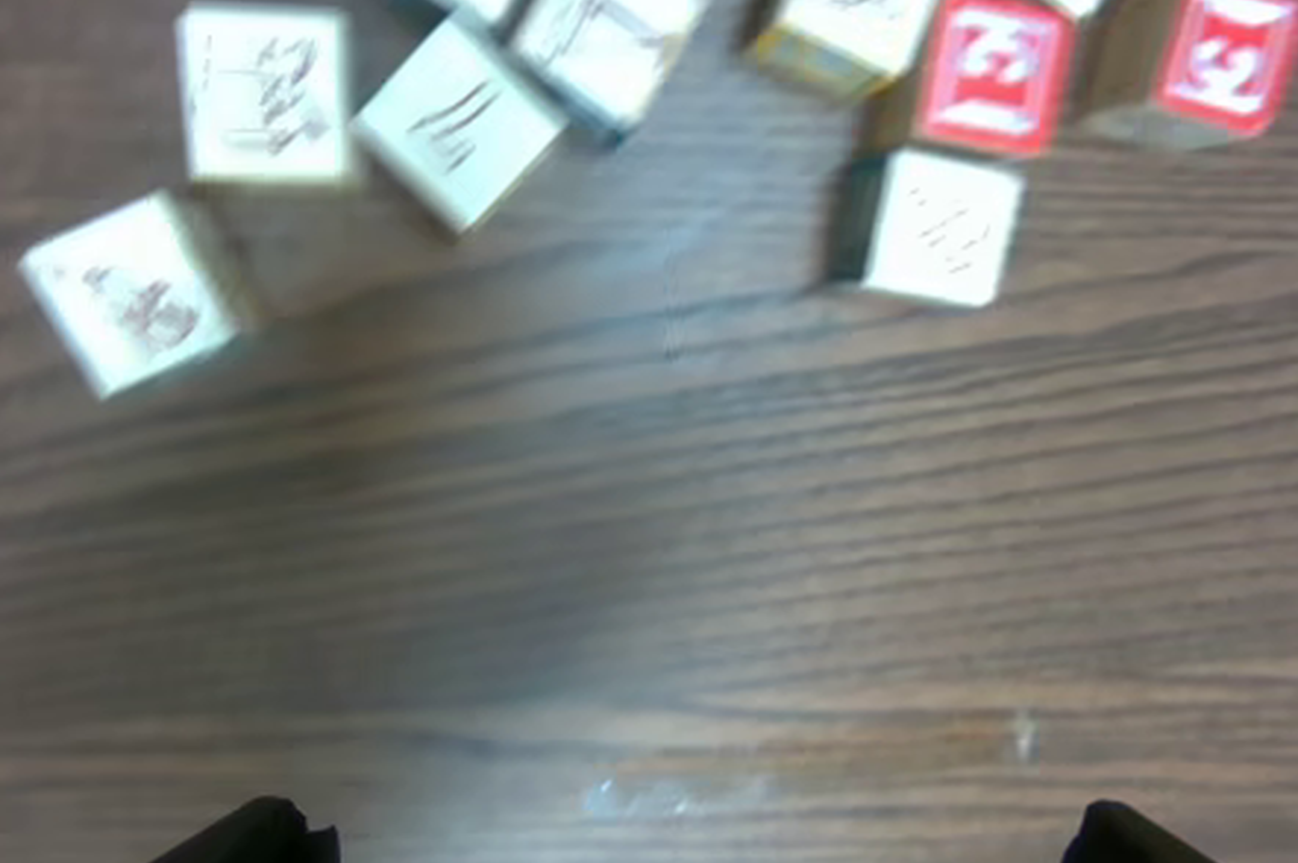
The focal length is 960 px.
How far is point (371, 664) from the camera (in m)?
0.244
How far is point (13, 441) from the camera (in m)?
0.218
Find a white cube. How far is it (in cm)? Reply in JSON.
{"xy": [459, 124], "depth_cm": 19.0}
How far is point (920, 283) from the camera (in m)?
0.213
